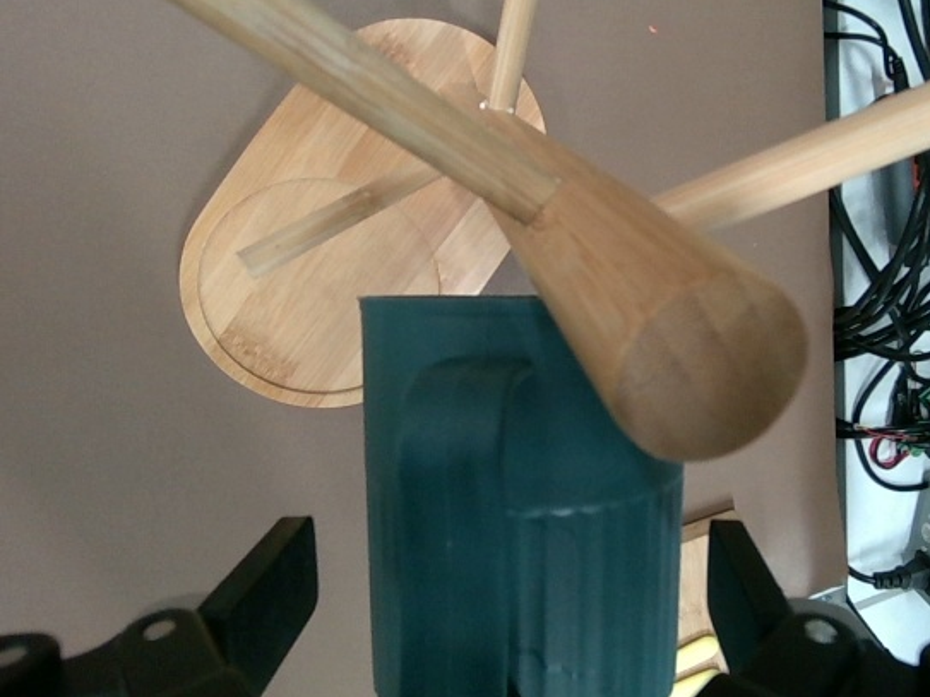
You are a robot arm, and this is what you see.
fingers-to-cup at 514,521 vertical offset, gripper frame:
3 centimetres up
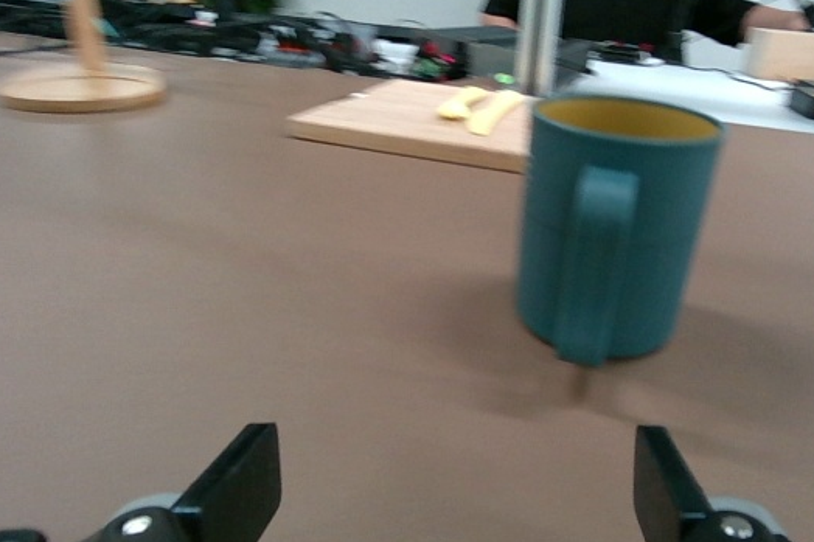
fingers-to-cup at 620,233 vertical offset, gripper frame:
6 centimetres up
